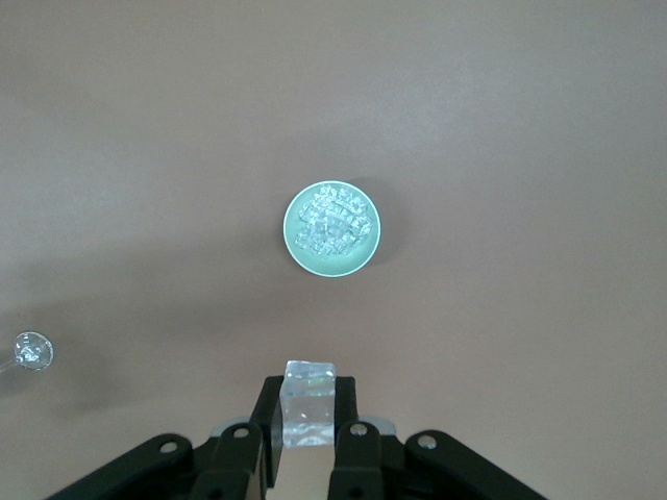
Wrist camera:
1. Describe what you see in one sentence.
My black gripper is holding a clear, ice-like block above a plain greyish-beige surface, where there is a pale green bowl of small clear cubes and, off to the left, a clear rounded object.
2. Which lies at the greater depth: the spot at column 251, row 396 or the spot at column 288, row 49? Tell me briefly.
Farther: the spot at column 251, row 396
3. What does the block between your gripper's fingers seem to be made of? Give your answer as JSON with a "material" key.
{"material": "clear ice, or a transparent plastic or glass that looks like it"}
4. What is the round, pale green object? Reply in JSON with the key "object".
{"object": "bowl"}
